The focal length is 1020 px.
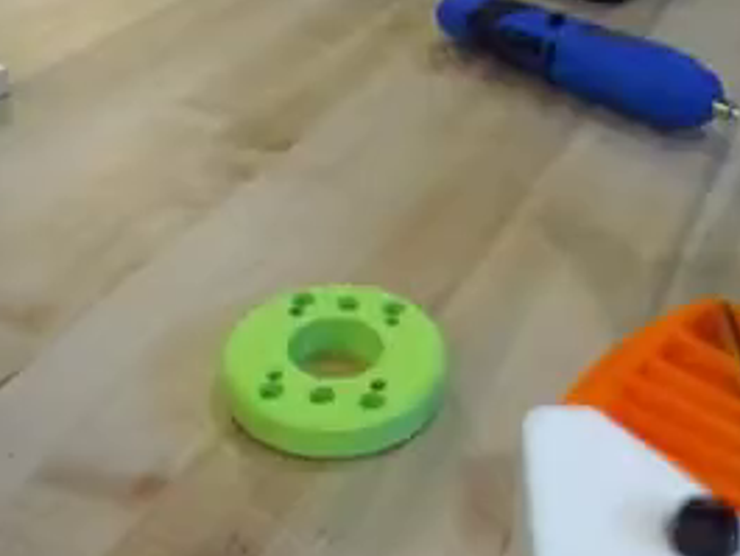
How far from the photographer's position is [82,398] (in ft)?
1.364

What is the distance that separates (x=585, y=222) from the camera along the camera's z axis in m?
0.524

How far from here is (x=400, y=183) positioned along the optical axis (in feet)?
1.812

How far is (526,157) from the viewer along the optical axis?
0.578 metres

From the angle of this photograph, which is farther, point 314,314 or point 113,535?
point 314,314

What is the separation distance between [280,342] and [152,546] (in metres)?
0.095

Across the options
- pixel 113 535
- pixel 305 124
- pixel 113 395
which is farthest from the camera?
pixel 305 124

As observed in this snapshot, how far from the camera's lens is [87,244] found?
502 millimetres

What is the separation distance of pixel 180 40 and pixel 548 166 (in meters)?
0.275

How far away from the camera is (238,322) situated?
455 mm

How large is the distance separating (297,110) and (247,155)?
0.061m

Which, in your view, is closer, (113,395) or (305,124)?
(113,395)

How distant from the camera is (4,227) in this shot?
0.513 metres

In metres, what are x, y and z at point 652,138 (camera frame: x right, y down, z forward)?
(0.171, -0.084, 0.600)

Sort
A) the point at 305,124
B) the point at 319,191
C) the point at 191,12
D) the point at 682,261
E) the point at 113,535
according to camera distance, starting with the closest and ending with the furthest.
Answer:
1. the point at 113,535
2. the point at 682,261
3. the point at 319,191
4. the point at 305,124
5. the point at 191,12

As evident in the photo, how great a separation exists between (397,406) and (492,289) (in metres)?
0.112

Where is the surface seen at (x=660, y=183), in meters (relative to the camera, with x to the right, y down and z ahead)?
(0.163, -0.053, 0.557)

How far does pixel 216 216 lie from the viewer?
52.4 cm

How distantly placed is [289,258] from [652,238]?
185 mm

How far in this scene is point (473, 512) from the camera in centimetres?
36.7

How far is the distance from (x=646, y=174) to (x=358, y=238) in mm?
176

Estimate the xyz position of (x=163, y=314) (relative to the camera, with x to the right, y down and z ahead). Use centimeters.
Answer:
(-8.9, 1.6, 45.9)

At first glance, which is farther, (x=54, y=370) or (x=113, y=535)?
(x=54, y=370)
